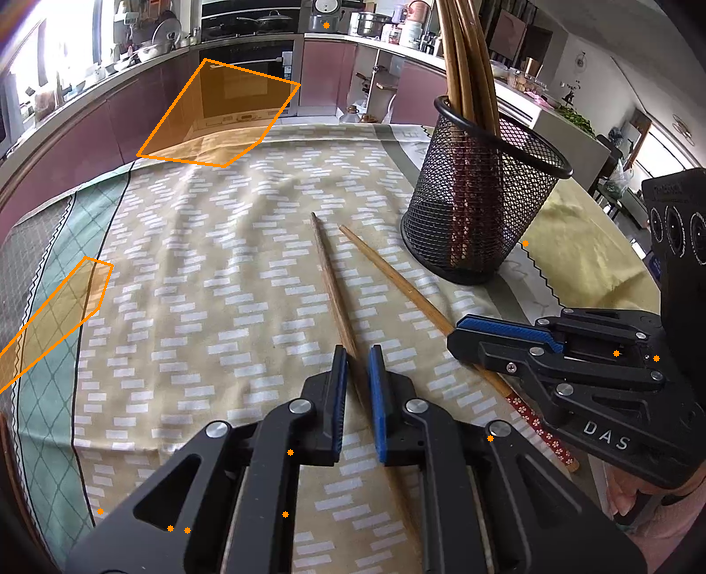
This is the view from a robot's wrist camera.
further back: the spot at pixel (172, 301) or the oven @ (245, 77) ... oven @ (245, 77)
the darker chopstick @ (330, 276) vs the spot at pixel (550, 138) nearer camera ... darker chopstick @ (330, 276)
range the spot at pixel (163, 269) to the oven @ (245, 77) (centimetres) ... 232
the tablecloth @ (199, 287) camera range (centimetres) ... 14
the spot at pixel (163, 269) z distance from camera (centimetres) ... 14
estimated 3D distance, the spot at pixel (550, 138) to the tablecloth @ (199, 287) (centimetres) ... 88
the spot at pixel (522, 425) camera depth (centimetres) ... 12
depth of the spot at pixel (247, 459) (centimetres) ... 6
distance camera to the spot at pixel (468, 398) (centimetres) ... 13
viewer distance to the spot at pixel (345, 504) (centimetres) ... 9
